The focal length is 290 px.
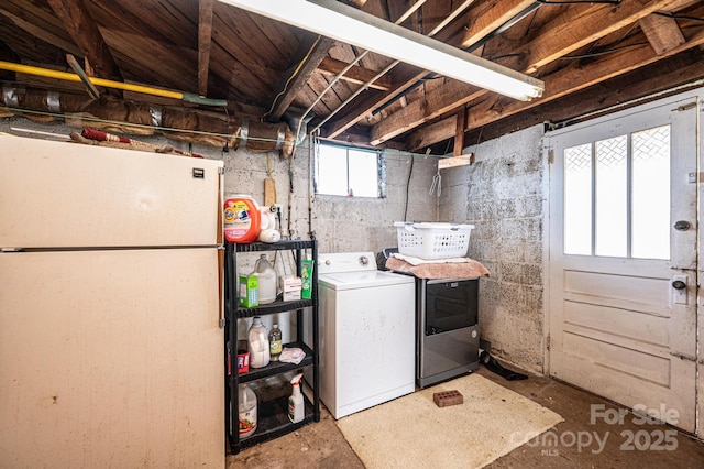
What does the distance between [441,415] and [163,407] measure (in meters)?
1.75

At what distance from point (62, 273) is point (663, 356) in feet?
11.4

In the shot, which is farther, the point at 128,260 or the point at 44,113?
the point at 44,113

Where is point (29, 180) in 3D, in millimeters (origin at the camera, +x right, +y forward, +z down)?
(-1350, 1200, -228)

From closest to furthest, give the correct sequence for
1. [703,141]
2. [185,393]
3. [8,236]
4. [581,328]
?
[8,236]
[185,393]
[703,141]
[581,328]

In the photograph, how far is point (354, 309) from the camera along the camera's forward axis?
6.82 ft

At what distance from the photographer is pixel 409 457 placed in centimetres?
168

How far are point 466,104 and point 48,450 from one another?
11.4ft

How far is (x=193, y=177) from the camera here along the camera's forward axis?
147 centimetres

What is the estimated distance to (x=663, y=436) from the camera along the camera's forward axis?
1815 millimetres

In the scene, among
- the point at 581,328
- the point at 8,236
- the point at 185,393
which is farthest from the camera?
the point at 581,328

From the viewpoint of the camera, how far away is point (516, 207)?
2.77 meters

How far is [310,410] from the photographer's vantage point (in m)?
2.05

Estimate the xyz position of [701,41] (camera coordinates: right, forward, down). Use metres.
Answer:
(1.78, 1.46, -0.99)

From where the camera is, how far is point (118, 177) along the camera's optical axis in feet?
4.36

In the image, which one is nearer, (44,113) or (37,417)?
(37,417)

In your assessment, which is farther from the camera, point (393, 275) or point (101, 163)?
point (393, 275)

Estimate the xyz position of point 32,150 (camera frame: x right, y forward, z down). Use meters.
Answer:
(-1.33, 1.20, -0.35)

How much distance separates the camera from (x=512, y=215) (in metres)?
2.81

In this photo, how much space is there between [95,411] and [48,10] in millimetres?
2051

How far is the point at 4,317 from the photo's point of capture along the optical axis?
1.17 meters

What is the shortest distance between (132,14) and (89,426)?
2.06m

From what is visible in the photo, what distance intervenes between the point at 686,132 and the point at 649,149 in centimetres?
18
